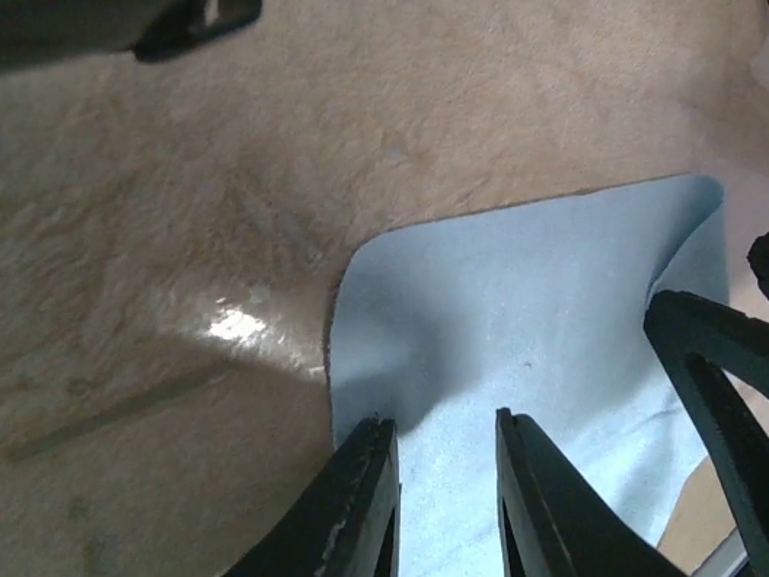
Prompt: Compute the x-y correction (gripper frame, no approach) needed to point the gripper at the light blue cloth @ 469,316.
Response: 0.4 centimeters to the right and 1.5 centimeters up.

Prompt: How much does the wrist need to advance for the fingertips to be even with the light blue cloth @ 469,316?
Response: Approx. 1.6 centimeters.

